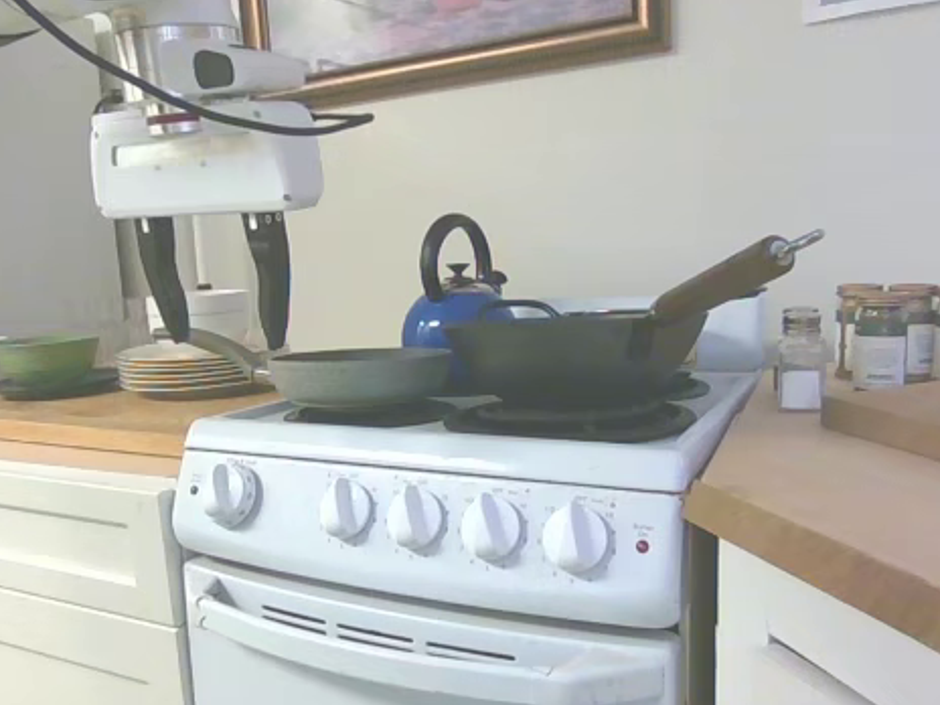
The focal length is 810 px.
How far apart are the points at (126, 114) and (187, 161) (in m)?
0.067
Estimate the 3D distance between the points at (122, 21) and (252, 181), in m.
0.132
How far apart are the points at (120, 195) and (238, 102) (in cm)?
14.6
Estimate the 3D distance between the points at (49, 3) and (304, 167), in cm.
17.3
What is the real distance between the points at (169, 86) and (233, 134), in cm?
5.0
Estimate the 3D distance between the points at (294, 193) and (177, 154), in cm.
10.8
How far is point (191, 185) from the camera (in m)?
0.574
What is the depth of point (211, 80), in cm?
52.3
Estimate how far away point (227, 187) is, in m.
0.559
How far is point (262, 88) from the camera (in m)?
0.521
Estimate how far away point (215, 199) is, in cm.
56.7
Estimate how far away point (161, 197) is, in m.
0.591
